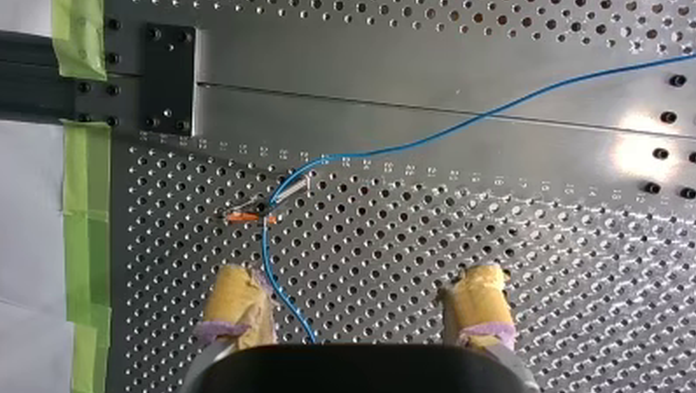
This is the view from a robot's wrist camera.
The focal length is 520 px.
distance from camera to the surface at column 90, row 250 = 21.5in.
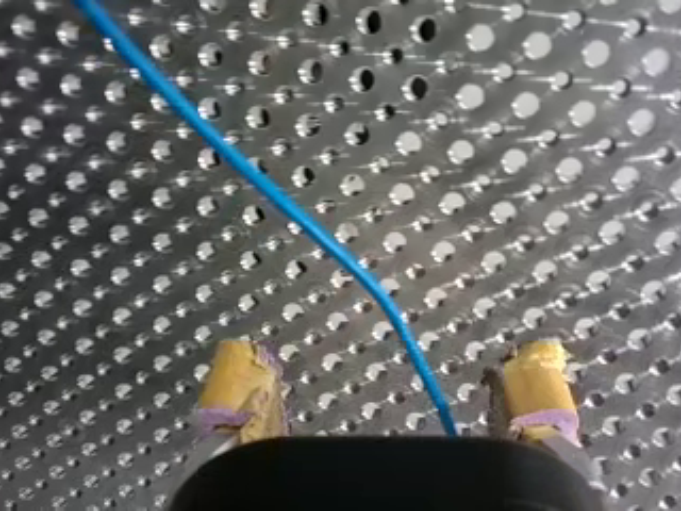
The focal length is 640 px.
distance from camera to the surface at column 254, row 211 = 10.6in.
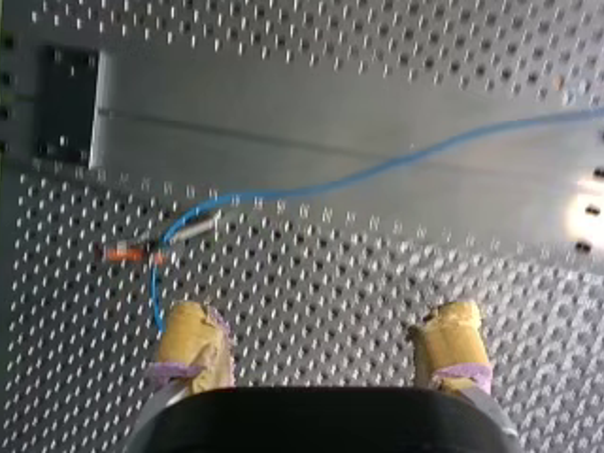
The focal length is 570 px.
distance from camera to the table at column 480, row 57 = 17.5in.
